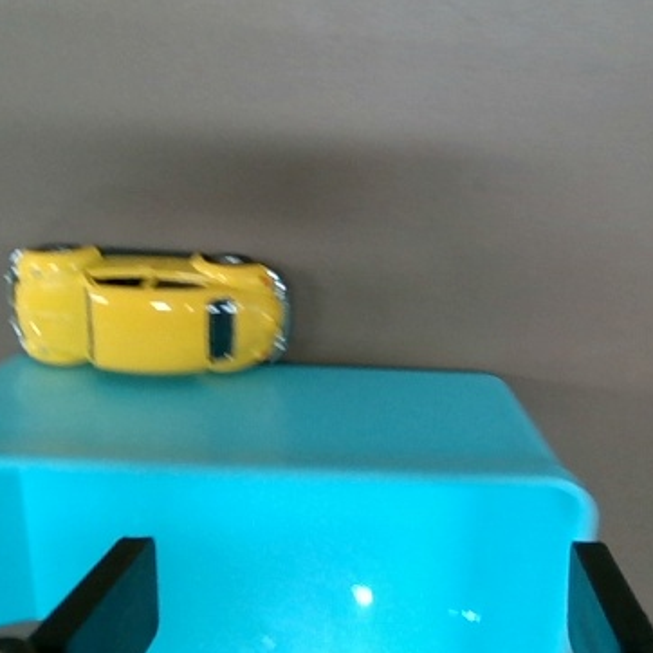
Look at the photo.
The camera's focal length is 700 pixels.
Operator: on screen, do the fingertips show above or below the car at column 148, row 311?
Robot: Below
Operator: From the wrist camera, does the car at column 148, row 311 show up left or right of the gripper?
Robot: Left
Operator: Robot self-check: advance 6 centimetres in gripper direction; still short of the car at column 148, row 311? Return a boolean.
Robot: True
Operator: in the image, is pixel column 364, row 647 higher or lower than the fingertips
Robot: Lower
